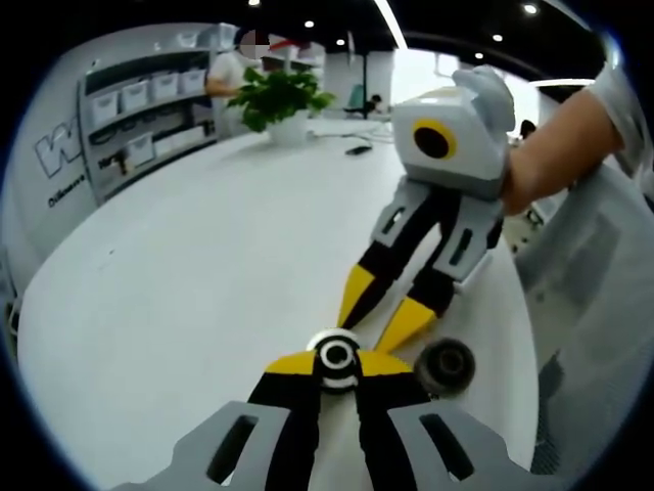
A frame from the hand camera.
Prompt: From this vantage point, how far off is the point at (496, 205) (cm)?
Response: 11.3 cm

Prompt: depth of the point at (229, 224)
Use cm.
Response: 28.0 cm

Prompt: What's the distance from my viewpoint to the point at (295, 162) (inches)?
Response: 20.1 in

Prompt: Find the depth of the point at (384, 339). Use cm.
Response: 12.5 cm

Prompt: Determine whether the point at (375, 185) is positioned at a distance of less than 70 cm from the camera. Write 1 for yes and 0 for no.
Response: 1

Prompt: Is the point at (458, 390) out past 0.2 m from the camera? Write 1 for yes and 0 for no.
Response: 0

